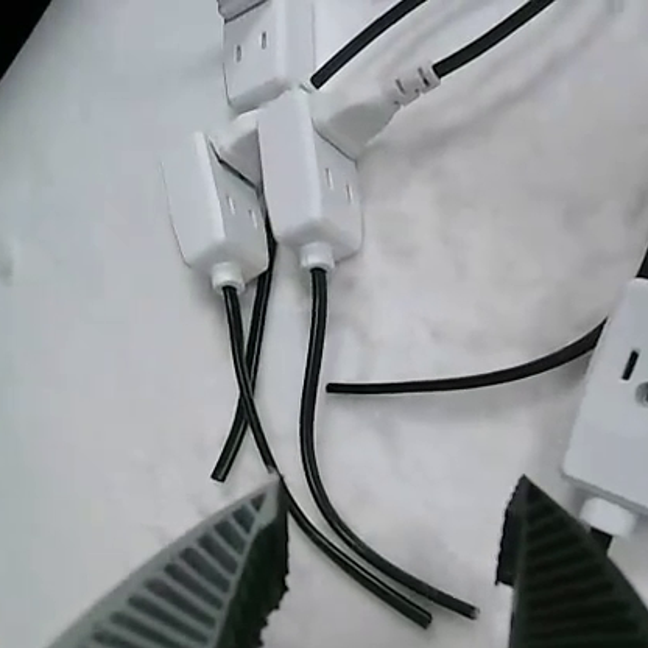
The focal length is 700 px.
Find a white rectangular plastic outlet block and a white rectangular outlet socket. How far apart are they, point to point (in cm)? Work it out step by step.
White rectangular plastic outlet block: pixel (215, 209), depth: about 22.7 cm
White rectangular outlet socket: pixel (268, 45), depth: about 24.6 cm
Gap across the image: about 6.3 cm
Depth gap = 24.6 - 22.7 = 1.9 cm
Total distance = sqrt(gap across the image^2 + depth gap^2) = sqrt(6.3^2 + 1.9^2) = 6.6 cm
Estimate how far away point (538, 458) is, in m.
0.18
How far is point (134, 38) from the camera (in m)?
0.33
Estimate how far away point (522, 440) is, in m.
0.19
